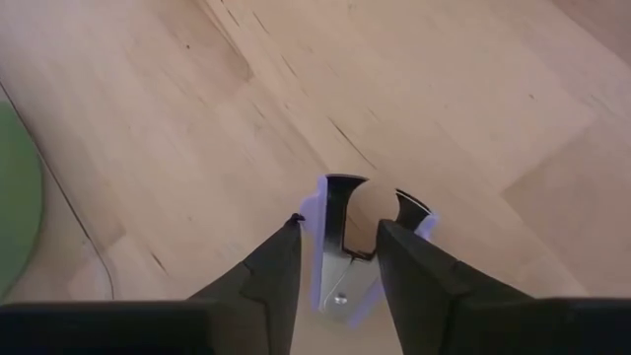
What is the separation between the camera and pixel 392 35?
0.133 m

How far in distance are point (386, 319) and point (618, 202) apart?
9.4 centimetres

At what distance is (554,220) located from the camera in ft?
0.385

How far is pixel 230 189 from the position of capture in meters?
0.139

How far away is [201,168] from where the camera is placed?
0.142 meters

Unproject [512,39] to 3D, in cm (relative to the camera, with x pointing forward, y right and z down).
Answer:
(12.5, 7.9, -5.5)

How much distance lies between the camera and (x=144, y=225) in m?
0.144

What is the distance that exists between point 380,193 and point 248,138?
0.199 ft

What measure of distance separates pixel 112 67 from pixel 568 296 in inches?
8.53

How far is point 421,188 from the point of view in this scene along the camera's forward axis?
126 millimetres

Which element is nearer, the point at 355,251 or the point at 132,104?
the point at 355,251

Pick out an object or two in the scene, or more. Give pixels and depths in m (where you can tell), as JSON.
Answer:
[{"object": "plastic wings", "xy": [315, 213]}, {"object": "lavender staple remover", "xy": [344, 250], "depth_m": 0.119}]

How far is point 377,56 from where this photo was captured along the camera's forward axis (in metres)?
0.134

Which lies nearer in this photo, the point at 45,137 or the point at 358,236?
the point at 358,236

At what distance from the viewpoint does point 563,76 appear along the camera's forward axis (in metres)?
0.121

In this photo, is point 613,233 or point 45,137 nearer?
point 613,233

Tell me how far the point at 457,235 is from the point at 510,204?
0.89 inches

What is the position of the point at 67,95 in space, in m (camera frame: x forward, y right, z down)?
(0.158, -0.122, -0.042)
